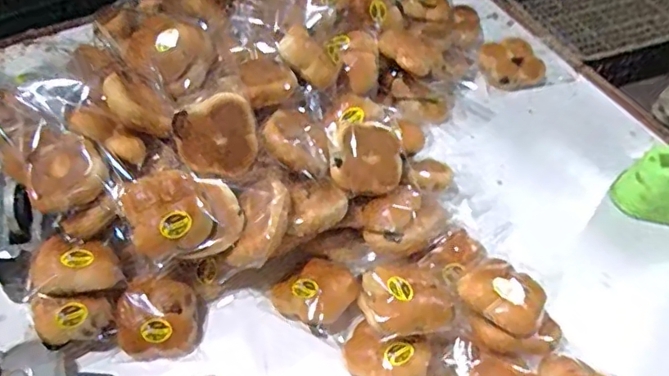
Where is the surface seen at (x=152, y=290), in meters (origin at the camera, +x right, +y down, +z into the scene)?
(-0.247, 0.139, 0.729)

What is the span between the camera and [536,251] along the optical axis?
2.938ft

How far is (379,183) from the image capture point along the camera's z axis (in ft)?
2.60

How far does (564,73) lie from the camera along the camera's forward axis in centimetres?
117.1

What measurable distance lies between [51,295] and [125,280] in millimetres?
94

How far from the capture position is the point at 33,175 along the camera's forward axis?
2.362 ft

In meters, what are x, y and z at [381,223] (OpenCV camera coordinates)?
(0.064, 0.050, 0.795)

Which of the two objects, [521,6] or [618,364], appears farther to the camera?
[521,6]

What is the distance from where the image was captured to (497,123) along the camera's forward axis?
3.536 ft

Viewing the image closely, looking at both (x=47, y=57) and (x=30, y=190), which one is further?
(x=47, y=57)

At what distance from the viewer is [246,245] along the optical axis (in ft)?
2.38

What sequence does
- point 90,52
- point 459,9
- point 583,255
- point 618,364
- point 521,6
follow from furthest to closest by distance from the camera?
1. point 521,6
2. point 459,9
3. point 90,52
4. point 583,255
5. point 618,364

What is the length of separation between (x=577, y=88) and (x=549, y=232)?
1.176 feet

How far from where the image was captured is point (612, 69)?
149.6cm

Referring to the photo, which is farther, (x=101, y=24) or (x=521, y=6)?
(x=521, y=6)

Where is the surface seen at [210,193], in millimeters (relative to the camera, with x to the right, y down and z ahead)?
(-162, 7, 709)

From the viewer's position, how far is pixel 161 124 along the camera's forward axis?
0.76 metres

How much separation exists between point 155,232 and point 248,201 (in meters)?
0.14

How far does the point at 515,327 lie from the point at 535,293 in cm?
6.0

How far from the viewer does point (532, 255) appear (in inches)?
35.07

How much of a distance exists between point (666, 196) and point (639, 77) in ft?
2.27

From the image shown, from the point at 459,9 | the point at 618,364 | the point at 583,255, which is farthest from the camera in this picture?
the point at 459,9

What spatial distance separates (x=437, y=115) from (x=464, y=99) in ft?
0.27
